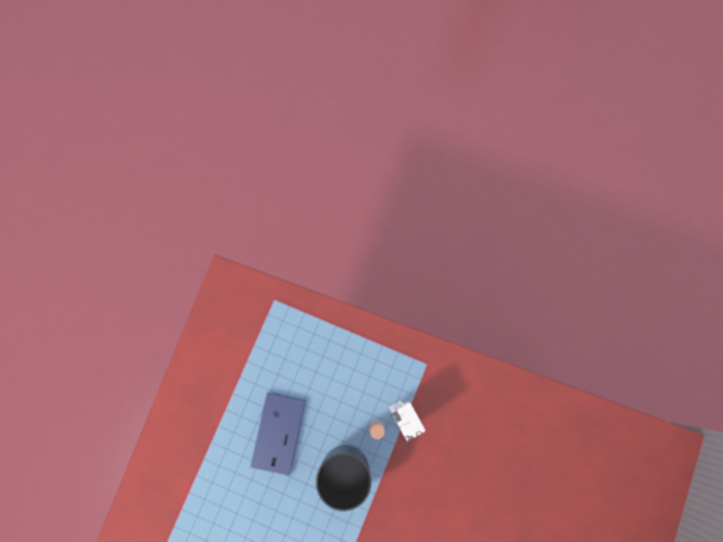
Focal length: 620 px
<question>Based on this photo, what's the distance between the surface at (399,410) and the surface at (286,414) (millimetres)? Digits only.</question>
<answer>192</answer>
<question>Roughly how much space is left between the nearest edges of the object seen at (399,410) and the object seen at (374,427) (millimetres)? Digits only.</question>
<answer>22</answer>
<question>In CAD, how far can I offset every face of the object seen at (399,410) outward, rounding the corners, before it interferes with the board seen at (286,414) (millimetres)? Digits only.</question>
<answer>129</answer>
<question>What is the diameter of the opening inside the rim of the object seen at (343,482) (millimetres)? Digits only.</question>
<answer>72</answer>
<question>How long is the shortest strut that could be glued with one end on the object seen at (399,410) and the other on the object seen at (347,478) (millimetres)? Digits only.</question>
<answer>66</answer>
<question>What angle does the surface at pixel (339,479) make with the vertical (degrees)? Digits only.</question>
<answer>90</answer>
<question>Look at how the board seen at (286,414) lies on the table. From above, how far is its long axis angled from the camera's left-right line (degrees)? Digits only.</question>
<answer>79</answer>
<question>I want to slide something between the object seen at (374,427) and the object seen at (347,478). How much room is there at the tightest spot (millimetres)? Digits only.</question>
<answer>31</answer>
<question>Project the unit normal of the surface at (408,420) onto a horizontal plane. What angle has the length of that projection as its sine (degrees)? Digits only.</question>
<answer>0</answer>
